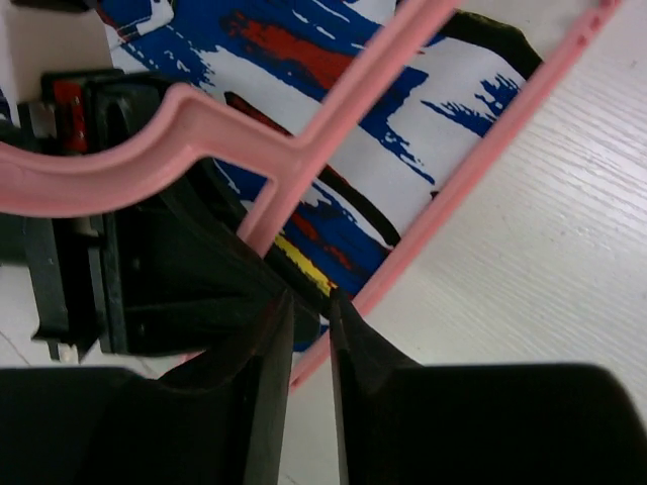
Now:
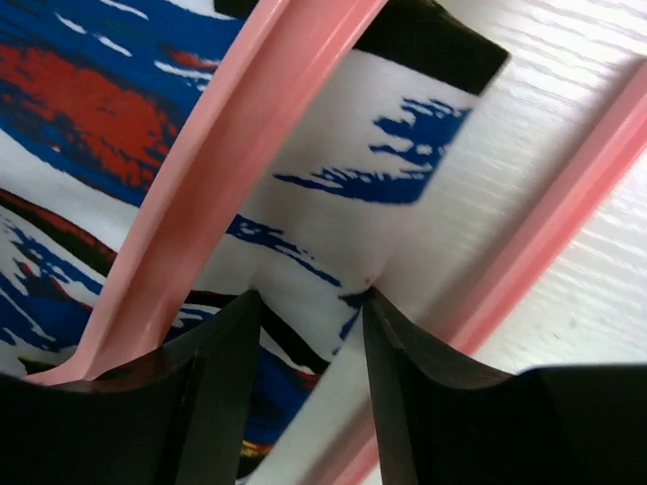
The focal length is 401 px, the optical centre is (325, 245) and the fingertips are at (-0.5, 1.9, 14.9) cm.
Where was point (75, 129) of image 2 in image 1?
[302, 65]
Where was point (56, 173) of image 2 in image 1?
[286, 86]
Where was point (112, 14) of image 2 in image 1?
[327, 16]
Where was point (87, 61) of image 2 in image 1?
[305, 36]
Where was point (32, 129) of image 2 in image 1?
[272, 63]
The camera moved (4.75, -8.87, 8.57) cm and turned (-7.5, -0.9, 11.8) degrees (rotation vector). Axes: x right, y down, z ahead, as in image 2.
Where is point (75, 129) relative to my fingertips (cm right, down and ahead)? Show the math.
Match in image 1: (302, 65)
Lens distortion: small
Without the rotation = (302, 65) rotated by (7.5, 0.9, -11.8) degrees = (262, 7)
Parallax in x = 262 − 75 = 187 px
Pixels from centre = 262 − 325 = -63 px
Depth = (focal length × move right − pixels from centre × move ahead) / parallax = (401 × 4.75 − (-63) × 8.57) / 187 = (1904.75 − (-539.91)) / 187 = 2444.66 / 187 = 13.1 cm
Right of the camera = (x − centre x) × depth / focal length = (75 − 325) × 13.1 / 401 = -8.2 cm
Down from the camera = (y − centre y) × depth / focal length = (129 − 245) × 13.1 / 401 = -3.8 cm
From the fingertips = (right, down, depth) − fingertips = (-8.2, -3.8, 13.1) − (-0.5, 1.9, 14.9) = (-7.7, -5.7, -1.8) cm
If I closed now, would that point be between the fingertips? no
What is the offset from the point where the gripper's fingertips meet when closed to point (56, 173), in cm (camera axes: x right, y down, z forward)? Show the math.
Match in image 1: (286, 86)
Lens distortion: small
Without the rotation = (286, 86) rotated by (7.5, 0.9, -11.8) degrees = (251, 34)
Parallax in x = 251 − 56 = 195 px
Pixels from centre = 251 − 325 = -74 px
Depth = (focal length × move right − pixels from centre × move ahead) / parallax = (401 × 4.75 − (-74) × 8.57) / 195 = (1904.75 − (-634.18)) / 195 = 2538.93 / 195 = 13.0 cm
Right of the camera ≈ -8.9 cm
Down from the camera ≈ -2.4 cm
From the fingertips = (right, down, depth) − fingertips = (-8.9, -2.4, 13.0) − (-0.5, 1.9, 14.9) = (-8.4, -4.3, -1.9) cm
If I closed now, would that point be between the fingertips? no
